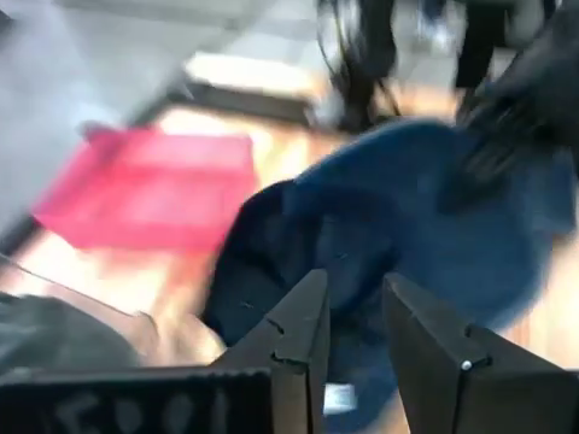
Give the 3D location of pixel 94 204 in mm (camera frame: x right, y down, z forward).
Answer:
(-291, -19, 613)

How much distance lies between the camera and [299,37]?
110.36 inches

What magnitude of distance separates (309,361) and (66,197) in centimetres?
62.6

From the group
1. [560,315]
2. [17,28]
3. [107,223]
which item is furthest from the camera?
[17,28]

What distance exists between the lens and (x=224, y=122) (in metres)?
0.728

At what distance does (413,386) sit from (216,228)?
443 millimetres

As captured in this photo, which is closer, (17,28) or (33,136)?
(33,136)

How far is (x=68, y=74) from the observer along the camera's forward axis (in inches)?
106.32

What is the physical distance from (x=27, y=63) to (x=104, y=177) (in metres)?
2.828

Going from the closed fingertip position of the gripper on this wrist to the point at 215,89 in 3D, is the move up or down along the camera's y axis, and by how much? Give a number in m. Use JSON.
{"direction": "up", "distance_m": 0.269}

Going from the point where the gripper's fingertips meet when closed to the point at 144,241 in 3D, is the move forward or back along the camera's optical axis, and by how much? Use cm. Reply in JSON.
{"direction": "forward", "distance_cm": 42.4}

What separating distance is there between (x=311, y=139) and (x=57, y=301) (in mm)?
432

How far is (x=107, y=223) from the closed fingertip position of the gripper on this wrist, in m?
0.477

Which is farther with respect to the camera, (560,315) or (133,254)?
(133,254)

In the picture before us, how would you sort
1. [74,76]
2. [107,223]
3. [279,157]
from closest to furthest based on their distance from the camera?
[107,223], [279,157], [74,76]

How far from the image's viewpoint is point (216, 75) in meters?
0.831

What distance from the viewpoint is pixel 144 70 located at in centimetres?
266.7

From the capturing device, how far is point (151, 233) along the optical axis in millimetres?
517

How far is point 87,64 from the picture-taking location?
109.09 inches

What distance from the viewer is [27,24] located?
3.253 m

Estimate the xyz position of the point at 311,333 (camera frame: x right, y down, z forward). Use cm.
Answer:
(0.4, 2.1, 6.9)

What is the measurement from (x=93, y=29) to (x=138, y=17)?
0.349 metres

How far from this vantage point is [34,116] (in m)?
2.402

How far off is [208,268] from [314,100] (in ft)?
1.280

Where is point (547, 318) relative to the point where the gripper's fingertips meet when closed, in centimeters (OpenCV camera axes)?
(27.5, 9.7, 31.0)

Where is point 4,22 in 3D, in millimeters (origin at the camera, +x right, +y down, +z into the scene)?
(-2218, -1523, 3252)
